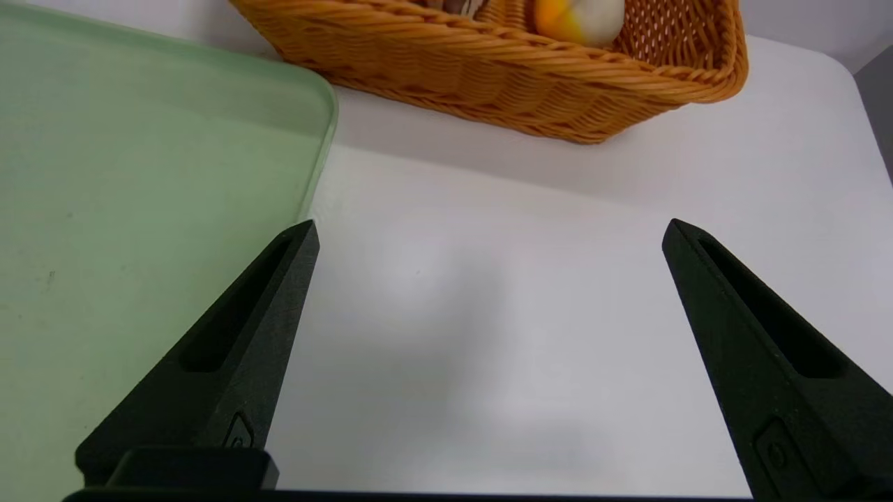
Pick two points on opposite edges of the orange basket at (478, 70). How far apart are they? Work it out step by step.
Real size ≈ 24.2 cm
Edge pixels: (317, 71), (747, 71)
Size in the image = 747 - 317 = 430 px
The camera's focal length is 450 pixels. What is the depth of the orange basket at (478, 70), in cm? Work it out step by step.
Distance from the camera = focal length × real size / size in the image = 450 × 24.2 / 430 = 25.3 cm
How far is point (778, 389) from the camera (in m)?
0.075
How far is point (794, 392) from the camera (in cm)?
7.1
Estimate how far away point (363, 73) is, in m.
0.277
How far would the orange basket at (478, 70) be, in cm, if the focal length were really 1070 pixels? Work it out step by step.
Distance from the camera = focal length × real size / size in the image = 1070 × 24.2 / 430 = 60.2 cm
